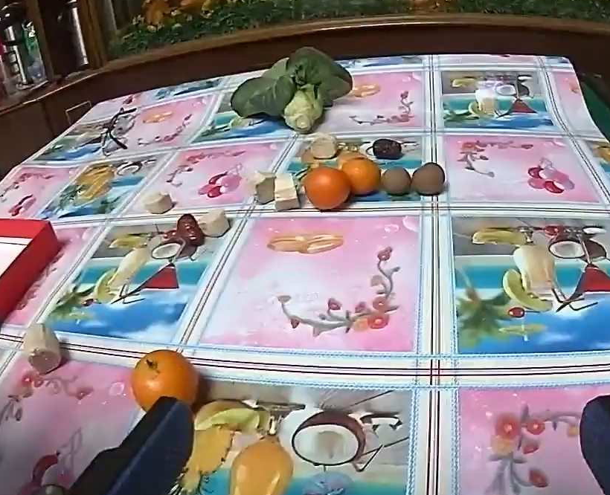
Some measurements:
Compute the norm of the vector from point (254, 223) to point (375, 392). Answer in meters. 0.162m
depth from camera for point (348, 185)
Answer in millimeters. 317mm
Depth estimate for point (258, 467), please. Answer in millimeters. 194mm
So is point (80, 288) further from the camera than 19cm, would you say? yes
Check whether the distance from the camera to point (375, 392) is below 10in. yes
